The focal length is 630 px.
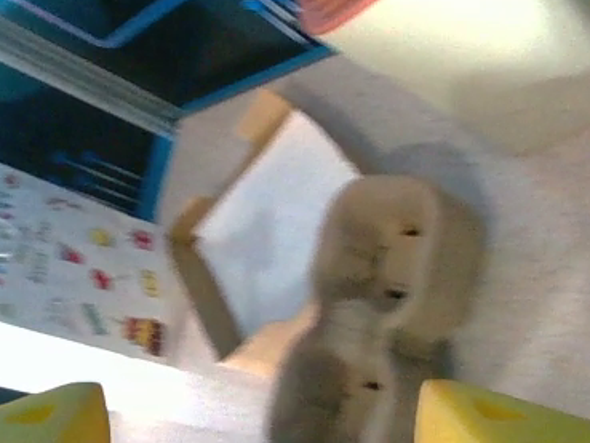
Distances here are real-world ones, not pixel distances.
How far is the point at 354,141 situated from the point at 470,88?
0.224 m

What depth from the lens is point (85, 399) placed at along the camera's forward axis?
0.083 m

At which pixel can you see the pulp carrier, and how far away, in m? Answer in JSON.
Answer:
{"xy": [378, 351], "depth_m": 0.397}

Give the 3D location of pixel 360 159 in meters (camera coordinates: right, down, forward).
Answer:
(0.061, -0.059, 0.592)

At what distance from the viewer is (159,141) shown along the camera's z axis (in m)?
0.966

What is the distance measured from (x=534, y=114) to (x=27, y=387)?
571 millimetres

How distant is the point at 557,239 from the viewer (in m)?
0.425

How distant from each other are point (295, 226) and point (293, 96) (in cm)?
17.6

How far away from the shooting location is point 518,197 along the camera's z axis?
0.456 meters

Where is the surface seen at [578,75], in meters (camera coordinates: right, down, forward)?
(0.171, -0.089, 0.385)

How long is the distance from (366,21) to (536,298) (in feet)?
0.707

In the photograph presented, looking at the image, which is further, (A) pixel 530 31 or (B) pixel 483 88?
(B) pixel 483 88

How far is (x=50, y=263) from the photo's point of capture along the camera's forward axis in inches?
26.35

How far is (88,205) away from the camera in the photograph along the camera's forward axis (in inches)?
30.41

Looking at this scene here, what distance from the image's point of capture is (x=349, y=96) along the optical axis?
0.636m

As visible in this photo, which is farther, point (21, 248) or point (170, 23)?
point (170, 23)

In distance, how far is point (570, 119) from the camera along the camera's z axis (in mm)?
422
